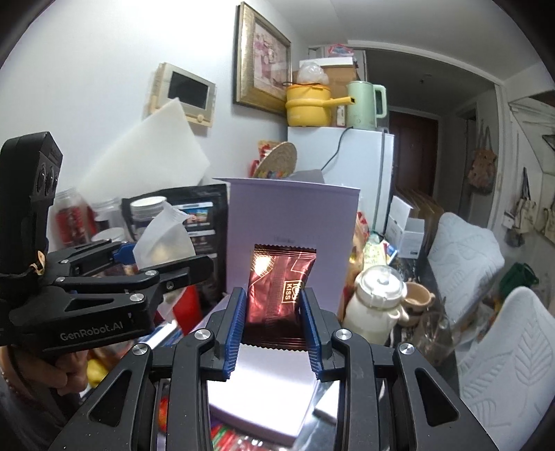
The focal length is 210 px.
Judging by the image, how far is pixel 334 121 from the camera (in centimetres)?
94.2

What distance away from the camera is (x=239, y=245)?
385 mm

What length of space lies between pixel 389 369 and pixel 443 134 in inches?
153.10

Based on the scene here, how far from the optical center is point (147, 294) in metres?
0.09

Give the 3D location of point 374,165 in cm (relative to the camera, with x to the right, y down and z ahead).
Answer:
(45.0, -31.4, 83.2)

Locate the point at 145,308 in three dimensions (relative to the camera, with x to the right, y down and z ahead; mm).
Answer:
(-58, 33, 81)

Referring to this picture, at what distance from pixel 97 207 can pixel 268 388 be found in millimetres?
413

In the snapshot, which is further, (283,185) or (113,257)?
(283,185)

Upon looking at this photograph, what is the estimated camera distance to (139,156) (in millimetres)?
397

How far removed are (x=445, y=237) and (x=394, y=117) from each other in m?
3.25

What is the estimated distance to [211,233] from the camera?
401 millimetres

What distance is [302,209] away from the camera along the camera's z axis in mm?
327

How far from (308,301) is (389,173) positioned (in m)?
0.92

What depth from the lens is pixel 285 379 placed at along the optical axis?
292 millimetres

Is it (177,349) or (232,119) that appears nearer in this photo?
(177,349)

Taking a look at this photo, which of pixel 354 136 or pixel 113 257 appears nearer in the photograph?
pixel 113 257

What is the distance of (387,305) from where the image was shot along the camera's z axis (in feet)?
0.92

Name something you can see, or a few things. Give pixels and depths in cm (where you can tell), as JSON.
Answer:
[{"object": "cup", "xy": [416, 298], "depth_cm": 38.8}, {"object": "dark red foil snack packet", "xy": [278, 295], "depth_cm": 12.5}, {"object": "cream pot", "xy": [375, 305], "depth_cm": 28.9}, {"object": "glass", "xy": [434, 333]}]
